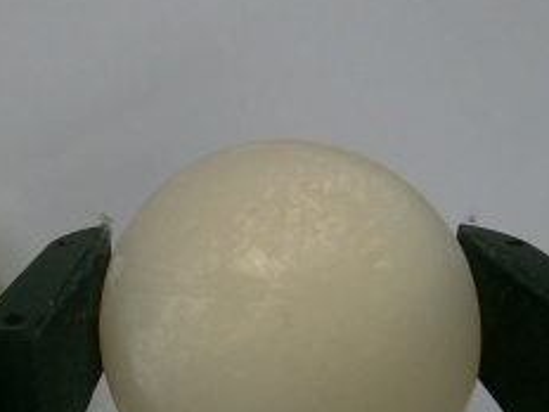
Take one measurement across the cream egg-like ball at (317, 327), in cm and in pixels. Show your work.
Real span ~ 6.1 cm
Opposite edges: (102, 327), (479, 327)
Apparent span = 479 - 102 = 377 px
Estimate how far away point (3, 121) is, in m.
0.245
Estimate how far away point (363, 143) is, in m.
0.243
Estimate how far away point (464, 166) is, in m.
0.239
